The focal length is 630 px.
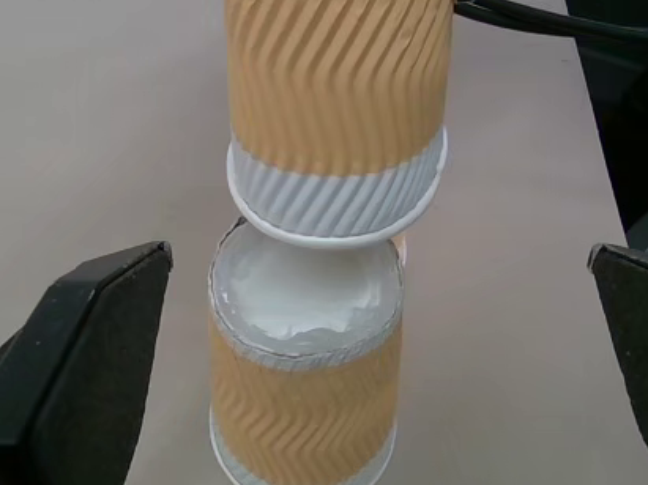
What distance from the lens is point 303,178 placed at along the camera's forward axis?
0.118 metres

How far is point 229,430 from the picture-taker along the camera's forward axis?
18.1 centimetres

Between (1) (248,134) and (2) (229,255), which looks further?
(2) (229,255)

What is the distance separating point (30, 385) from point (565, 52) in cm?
38.6

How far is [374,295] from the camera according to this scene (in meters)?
0.150

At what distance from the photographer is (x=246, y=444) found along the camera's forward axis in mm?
179

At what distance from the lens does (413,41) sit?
0.342 feet

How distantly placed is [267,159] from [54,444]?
0.070 metres

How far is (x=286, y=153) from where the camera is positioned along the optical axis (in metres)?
0.116

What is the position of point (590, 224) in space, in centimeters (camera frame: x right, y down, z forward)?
(12.4, -0.9, 28.6)

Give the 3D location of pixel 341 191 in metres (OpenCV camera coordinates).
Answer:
(0.003, -0.010, 0.119)

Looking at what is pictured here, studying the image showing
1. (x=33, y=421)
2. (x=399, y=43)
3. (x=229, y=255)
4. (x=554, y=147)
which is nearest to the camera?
(x=33, y=421)

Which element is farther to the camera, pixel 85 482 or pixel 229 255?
pixel 229 255

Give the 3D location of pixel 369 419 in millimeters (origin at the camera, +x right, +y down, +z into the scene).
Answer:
(13, 50, 175)

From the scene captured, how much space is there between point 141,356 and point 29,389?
2.4 centimetres

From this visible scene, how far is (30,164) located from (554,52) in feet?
1.000

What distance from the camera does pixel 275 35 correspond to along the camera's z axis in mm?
102

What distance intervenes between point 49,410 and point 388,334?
0.103 meters

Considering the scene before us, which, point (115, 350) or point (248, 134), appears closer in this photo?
point (115, 350)

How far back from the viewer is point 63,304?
7.3 centimetres

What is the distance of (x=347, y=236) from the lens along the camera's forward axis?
126 mm

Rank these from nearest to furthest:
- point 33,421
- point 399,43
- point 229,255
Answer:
point 33,421, point 399,43, point 229,255

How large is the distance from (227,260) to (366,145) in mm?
57
